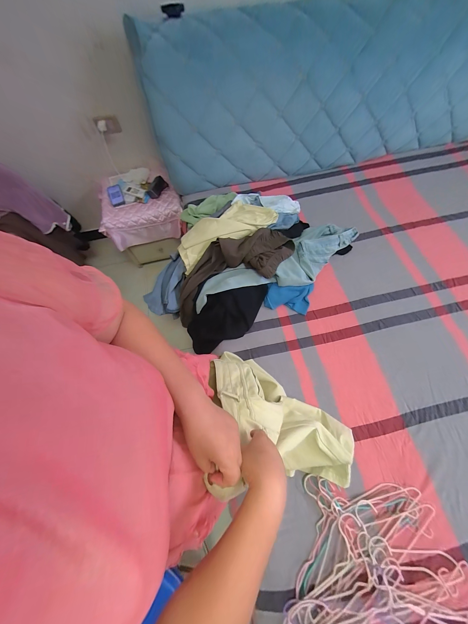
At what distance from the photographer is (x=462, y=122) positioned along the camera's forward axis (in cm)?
111.1

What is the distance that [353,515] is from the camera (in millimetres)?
608

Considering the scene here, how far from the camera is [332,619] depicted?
0.545m

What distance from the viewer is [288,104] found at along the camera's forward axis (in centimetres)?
93.3

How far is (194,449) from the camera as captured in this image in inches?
11.79

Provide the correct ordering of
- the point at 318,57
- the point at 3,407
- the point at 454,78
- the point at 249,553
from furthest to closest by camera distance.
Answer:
1. the point at 454,78
2. the point at 318,57
3. the point at 249,553
4. the point at 3,407

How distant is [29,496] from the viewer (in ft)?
0.426

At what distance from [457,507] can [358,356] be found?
1.580ft

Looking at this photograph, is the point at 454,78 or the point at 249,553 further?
the point at 454,78

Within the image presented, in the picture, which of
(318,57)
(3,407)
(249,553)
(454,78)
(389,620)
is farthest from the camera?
(454,78)

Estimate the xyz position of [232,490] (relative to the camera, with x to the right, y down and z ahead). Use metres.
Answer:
(-0.003, 0.282, 0.340)

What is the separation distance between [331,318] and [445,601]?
2.652 ft

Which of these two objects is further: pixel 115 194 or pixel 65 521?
pixel 115 194

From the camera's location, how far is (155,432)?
23.0 centimetres

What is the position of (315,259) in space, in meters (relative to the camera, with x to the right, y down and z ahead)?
(0.360, -0.230, 0.946)

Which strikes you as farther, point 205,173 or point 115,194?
point 115,194

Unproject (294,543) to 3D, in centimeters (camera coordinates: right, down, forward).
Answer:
(17.3, 66.8, 62.0)

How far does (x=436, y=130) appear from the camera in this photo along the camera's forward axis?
3.668 feet

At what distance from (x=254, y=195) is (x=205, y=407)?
0.988 meters

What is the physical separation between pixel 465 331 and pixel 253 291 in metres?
0.844

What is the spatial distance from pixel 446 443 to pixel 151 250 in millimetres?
1745

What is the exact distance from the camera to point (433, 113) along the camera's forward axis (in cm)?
106.1

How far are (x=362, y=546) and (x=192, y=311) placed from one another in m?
0.957
